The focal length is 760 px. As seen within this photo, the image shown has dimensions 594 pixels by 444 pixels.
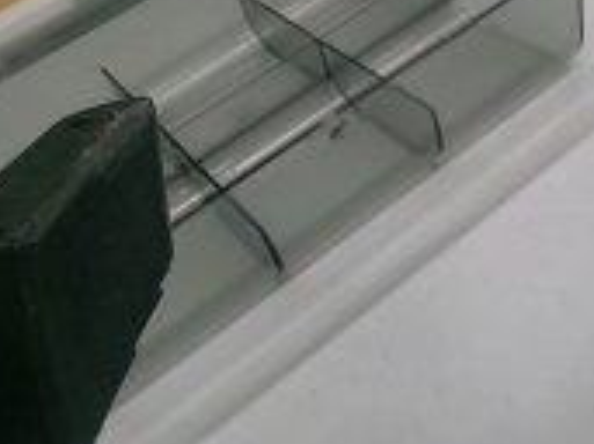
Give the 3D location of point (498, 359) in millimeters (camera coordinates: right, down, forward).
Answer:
(49, 33, 180)

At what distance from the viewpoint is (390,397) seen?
0.601 ft

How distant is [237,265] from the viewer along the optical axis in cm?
20.4

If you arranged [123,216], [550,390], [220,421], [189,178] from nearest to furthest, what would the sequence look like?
[123,216] < [550,390] < [220,421] < [189,178]

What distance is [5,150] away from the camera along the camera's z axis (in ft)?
0.922

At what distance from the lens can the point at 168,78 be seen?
0.298 m

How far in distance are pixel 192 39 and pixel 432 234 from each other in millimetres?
136

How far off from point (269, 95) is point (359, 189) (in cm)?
7.8

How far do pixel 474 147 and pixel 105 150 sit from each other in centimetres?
15.7

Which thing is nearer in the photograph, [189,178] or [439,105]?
[439,105]

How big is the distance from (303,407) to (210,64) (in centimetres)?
16.0

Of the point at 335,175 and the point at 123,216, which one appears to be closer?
the point at 123,216

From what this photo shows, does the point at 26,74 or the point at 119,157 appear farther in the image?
the point at 26,74

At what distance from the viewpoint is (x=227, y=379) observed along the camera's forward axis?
0.202 meters

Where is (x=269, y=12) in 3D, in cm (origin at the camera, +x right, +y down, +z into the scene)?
(-0.9, -7.6, 27.4)

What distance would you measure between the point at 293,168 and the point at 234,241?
0.96 inches

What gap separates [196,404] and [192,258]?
39 millimetres

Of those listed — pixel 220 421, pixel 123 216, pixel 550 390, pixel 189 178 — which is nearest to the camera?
pixel 123 216

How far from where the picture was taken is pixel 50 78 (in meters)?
0.275

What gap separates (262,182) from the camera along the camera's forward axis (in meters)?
0.187

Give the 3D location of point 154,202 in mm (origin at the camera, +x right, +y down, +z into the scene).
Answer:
(-19, -3, 107)

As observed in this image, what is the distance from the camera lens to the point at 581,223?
19.8cm

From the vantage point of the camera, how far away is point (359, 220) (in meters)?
0.222
